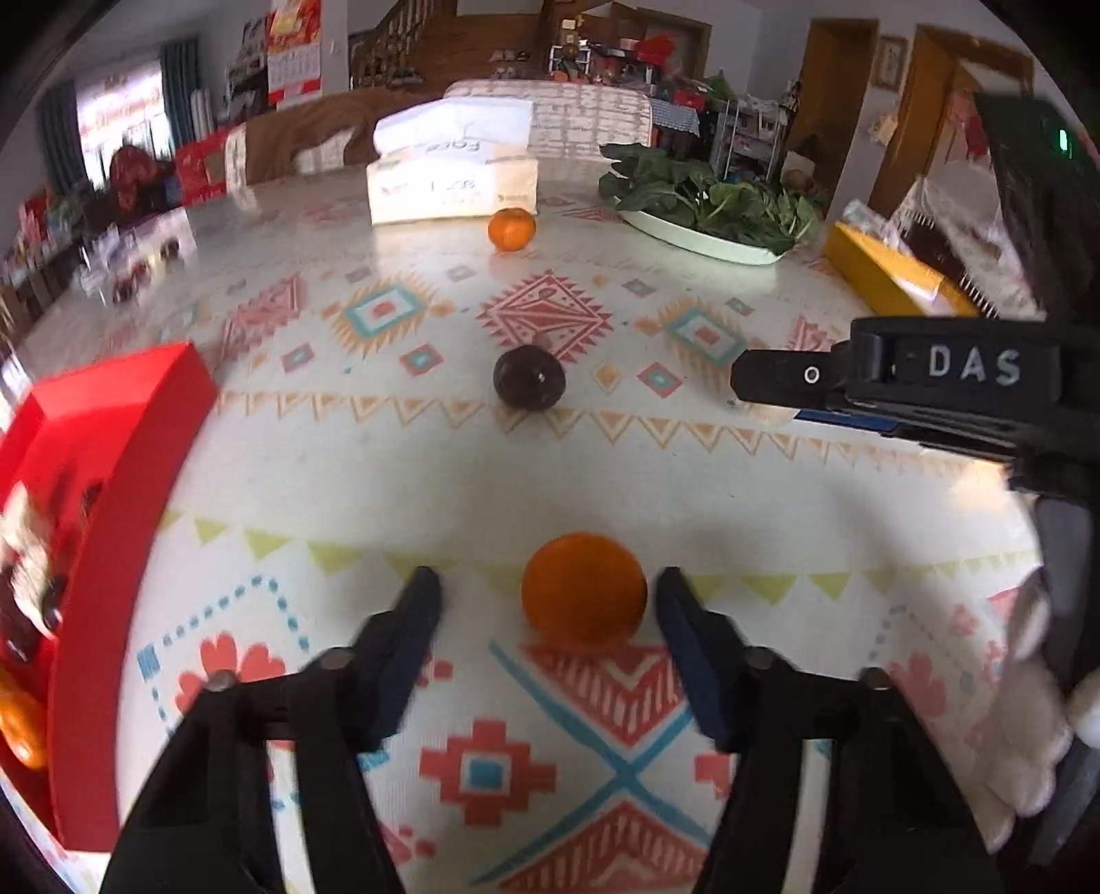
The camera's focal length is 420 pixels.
Q: distance from camera to the dark round fruit at pixel (529, 377)? Tell me briefly.
A: The dark round fruit at pixel (529, 377) sits about 15.8cm away.
Q: Would the orange at pixel (582, 588) go between two walls 6.6cm apart?
A: yes
Q: need width of the dark round fruit at pixel (529, 377)
Tell me briefly.
A: I'd estimate 2.9cm.
Q: Identify whichever of the orange at pixel (582, 588) and the tissue box at pixel (456, 178) lies farther from the camera. Tell me briefly.
A: The tissue box is the more distant one.
